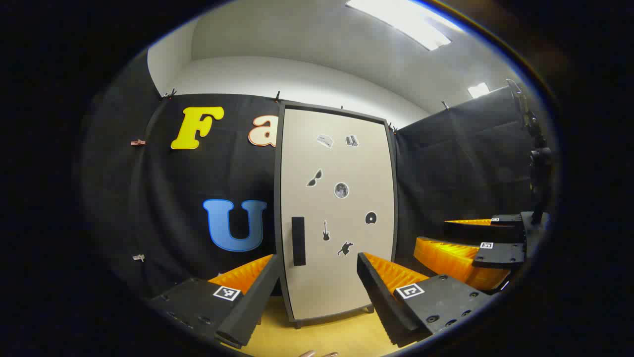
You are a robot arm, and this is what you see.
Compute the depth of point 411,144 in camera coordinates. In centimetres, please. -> 122.2 cm.
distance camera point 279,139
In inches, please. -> 17.0 in.
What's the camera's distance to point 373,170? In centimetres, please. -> 48.5 cm.
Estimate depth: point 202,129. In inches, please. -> 27.9 in.
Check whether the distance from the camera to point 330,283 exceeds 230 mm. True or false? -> True.
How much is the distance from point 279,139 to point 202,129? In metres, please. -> 0.659 m.
